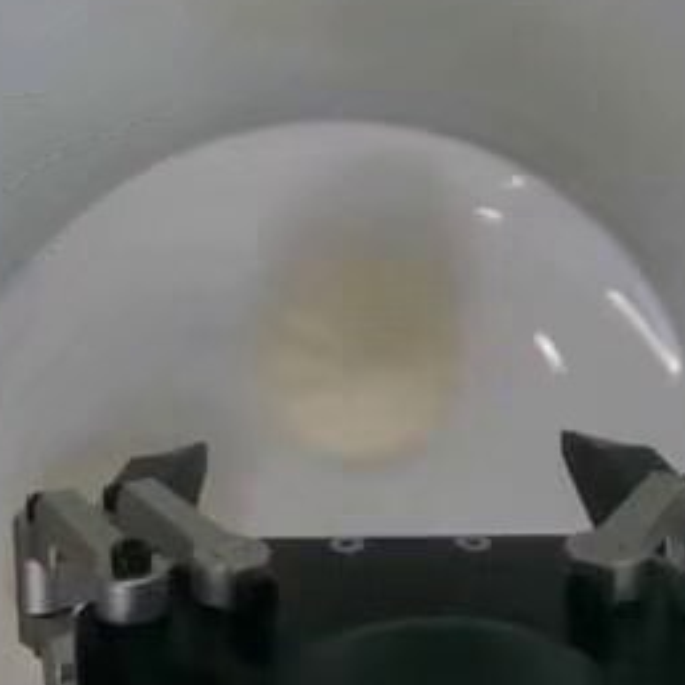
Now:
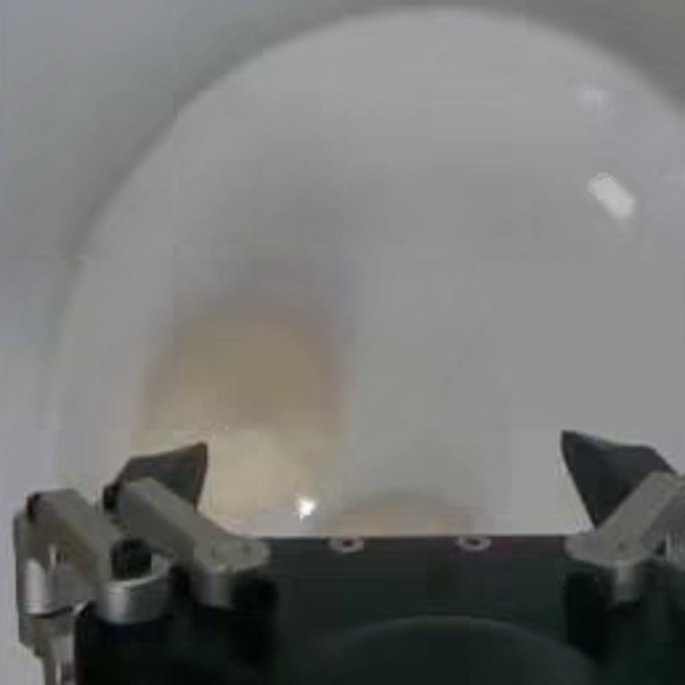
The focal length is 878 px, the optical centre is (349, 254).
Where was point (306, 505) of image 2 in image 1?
hidden
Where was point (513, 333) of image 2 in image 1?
[424, 456]
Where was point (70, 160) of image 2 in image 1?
out of view
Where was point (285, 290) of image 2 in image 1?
[172, 425]
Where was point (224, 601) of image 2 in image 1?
on the gripper
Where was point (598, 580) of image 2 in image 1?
on the gripper
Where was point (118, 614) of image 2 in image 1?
on the gripper
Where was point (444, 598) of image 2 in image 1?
on the gripper
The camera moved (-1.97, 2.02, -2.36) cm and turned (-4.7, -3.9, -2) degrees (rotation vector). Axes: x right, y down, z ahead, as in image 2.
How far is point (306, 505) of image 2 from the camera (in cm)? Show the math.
In image 1: hidden, so can't triangulate
Depth by eye ≈ 37.0 cm
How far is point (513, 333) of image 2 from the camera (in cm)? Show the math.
In image 1: (424, 456)
Lens distortion: small
Corrected for the turn = (424, 456) rotated by (4.7, 3.9, 2) degrees = (477, 386)
Disparity in y = 386 − 333 = 53 px
Pixels from centre = 386 − 254 = 132 px
Depth = (focal length × move down − pixels from centre × move ahead) ÷ disparity = (878 × 2.02 − 132 × (-2.36)) ÷ 53 = (1773.56 − (-311.52)) ÷ 53 = 2085.08 ÷ 53 = 39.3 cm
